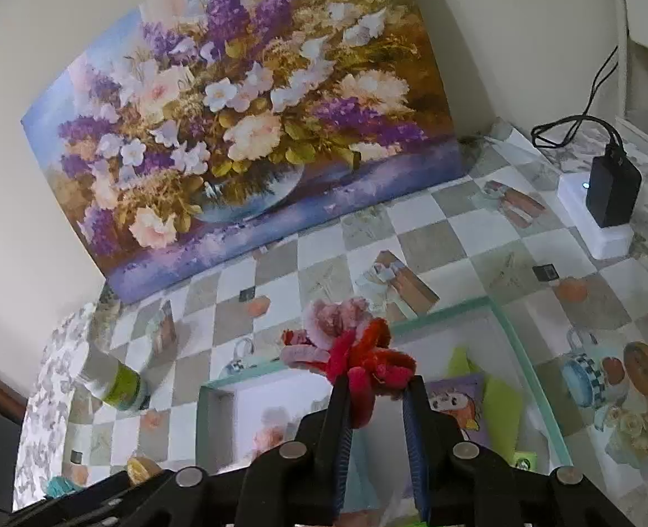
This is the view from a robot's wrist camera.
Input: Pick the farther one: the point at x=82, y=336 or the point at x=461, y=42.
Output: That would be the point at x=82, y=336.
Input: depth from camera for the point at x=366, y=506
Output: Roughly 7.1 in from the viewpoint.
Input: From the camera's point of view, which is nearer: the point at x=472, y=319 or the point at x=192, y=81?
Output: The point at x=472, y=319 is closest.
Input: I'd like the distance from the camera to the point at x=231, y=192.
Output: Close to 17.1 in.
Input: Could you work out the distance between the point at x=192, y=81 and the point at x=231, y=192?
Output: About 6.2 in apart.
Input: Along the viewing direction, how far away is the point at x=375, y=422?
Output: 9.8 in.
